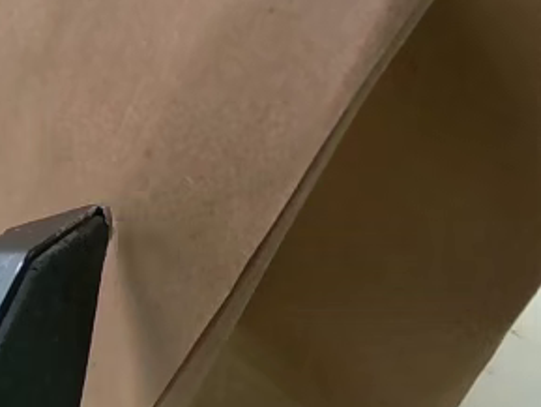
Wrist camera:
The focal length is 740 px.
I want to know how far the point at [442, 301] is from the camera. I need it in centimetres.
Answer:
The point at [442, 301] sits about 12.0 cm away.
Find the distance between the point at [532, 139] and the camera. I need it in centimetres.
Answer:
That's 9.8 cm.
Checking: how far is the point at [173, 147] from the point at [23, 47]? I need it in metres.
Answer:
0.054 m or so.
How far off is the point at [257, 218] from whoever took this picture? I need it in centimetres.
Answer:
Looks like 8.4 cm.
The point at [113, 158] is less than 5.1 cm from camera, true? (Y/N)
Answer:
N
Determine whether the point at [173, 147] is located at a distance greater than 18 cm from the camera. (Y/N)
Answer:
N
